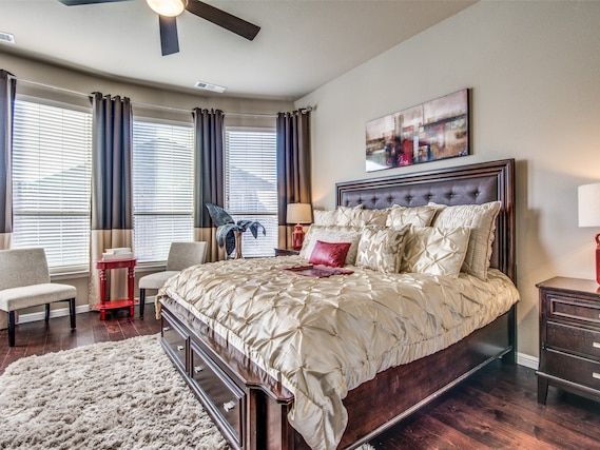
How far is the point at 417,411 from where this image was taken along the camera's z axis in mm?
1850

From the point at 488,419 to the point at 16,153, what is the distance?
17.2ft

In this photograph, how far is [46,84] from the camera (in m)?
3.97

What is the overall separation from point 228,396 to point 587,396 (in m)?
2.08

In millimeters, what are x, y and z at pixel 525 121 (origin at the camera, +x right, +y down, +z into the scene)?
(1831, -837, 2593)

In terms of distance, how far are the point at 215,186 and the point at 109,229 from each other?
1527 millimetres

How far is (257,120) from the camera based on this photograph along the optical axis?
5189mm

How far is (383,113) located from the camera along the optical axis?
3.78 m

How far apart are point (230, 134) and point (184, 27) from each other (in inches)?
78.2

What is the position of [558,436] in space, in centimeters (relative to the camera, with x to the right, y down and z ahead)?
(139, 114, 172)

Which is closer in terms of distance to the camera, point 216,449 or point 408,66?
point 216,449

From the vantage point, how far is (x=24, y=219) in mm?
3909

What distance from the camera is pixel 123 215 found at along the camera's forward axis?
4.40 metres

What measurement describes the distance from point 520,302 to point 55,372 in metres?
3.72

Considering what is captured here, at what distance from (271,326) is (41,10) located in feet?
11.7

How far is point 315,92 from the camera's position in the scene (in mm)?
4873

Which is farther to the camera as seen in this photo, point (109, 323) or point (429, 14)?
point (109, 323)

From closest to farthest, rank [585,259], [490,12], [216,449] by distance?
1. [216,449]
2. [585,259]
3. [490,12]

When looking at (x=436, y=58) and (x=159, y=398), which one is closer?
(x=159, y=398)

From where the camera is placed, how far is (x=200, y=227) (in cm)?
485

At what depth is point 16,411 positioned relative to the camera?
197cm

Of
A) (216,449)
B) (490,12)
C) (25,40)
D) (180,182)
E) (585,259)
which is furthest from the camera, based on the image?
(180,182)

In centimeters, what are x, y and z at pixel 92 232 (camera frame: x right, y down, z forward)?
(-269, 10, 422)
